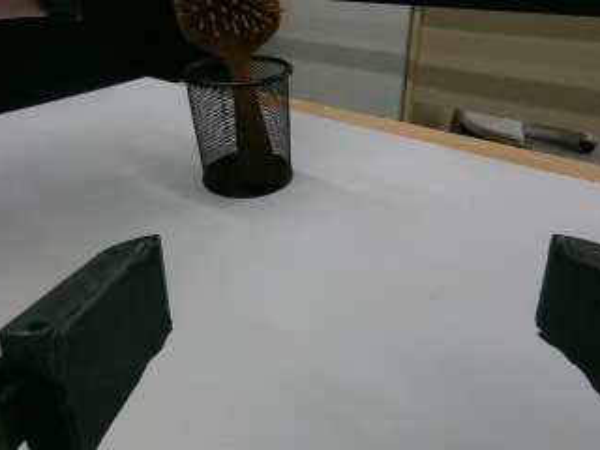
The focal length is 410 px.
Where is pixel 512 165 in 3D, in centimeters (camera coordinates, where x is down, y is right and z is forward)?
(-5.8, 21.2, 39.5)

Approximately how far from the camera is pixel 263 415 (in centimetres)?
18.7

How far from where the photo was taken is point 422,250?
287 mm

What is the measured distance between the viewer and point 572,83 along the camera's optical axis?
1182 millimetres

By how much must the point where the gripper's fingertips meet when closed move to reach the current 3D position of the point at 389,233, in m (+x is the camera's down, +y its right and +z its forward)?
(-0.002, 0.054, 0.192)

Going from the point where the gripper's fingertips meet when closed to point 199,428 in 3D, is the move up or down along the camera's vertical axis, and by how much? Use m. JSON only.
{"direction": "down", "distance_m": 0.083}

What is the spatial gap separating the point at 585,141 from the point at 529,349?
2.025m

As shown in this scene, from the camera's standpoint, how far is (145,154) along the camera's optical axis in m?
0.433

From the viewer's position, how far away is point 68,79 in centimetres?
96.1

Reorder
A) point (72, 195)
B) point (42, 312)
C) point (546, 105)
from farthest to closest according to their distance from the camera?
point (546, 105), point (72, 195), point (42, 312)

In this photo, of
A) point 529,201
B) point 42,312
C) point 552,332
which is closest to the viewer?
point 42,312

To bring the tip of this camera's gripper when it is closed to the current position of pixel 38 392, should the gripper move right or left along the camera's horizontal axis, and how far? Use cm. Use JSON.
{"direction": "left", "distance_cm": 5.1}

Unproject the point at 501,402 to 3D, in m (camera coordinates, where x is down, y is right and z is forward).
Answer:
(0.084, 0.096, 0.189)

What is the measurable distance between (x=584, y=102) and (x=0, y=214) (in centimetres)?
143.6

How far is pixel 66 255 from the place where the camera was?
28.9cm

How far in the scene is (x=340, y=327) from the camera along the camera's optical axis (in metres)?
0.230

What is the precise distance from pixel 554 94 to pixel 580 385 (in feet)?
4.309

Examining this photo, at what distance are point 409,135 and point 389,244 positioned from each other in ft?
0.861

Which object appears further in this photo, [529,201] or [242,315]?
[529,201]

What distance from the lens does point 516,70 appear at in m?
1.259

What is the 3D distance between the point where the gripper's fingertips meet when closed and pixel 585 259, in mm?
55

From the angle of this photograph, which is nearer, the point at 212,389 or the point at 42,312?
the point at 42,312

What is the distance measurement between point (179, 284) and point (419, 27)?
55.53 inches

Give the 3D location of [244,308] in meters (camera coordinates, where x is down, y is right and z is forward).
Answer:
(0.050, -0.033, 0.244)

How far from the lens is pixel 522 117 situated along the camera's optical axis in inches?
51.85

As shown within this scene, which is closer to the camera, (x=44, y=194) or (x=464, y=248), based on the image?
(x=464, y=248)

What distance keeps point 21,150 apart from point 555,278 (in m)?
0.509
